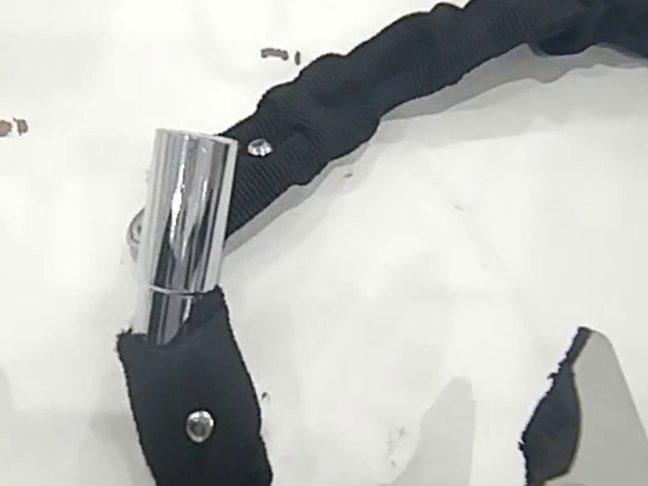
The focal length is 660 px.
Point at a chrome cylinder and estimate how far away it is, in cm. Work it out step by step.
Pixel: (179, 260)
Edges: (168, 341), (196, 133)
Size in the image = √((196 - 168)² + (341 - 133)²) = 210 px
True size ≈ 4.4 cm
Distance = focal length · true size / size in the image = 660 · 4.4 / 210 = 13.8 cm
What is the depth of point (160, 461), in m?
0.144
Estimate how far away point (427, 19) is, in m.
0.176
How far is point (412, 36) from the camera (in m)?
0.175
